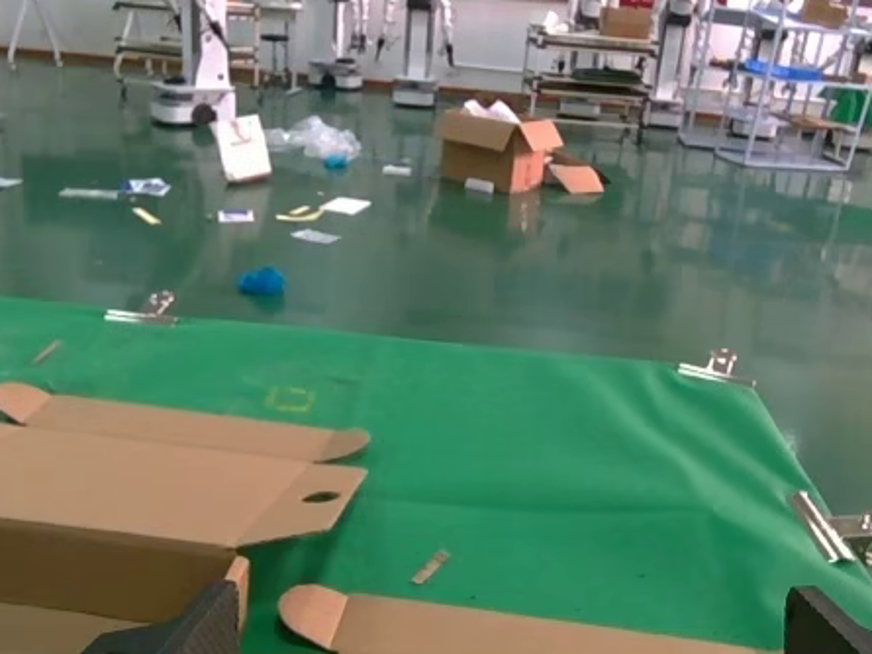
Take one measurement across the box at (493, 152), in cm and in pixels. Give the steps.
Physical size ≈ 58.0 cm
Edge pixels: (444, 147), (544, 158)
Size in pixels = √((544 - 444)² + (158 - 147)²) = 101 px
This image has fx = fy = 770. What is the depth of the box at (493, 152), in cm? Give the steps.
Depth = focal length · physical size / size in pixels = 770 · 58.0 / 101 = 442.2 cm
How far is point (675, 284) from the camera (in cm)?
328.6
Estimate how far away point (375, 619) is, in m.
0.437
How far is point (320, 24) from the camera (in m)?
6.499
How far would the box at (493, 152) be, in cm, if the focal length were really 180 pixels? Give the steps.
Depth = focal length · physical size / size in pixels = 180 · 58.0 / 101 = 103.4 cm
